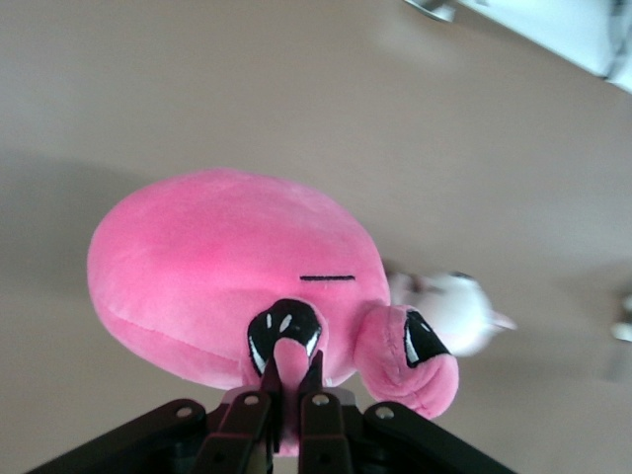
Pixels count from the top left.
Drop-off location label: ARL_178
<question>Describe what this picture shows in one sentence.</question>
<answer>A black gripper holds a soft pink plush toy above a plain beige-grey surface, with a blurry white object behind it.</answer>
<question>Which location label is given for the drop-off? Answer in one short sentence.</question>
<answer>The drop-off location label is ARL_178.</answer>
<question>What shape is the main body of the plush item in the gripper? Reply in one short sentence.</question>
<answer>Its main body is a rounded oval.</answer>
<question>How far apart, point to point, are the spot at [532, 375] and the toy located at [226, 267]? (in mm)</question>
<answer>832</answer>
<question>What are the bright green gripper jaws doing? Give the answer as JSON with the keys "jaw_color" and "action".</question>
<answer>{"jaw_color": "black, not bright green", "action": "pinching a plush toy"}</answer>
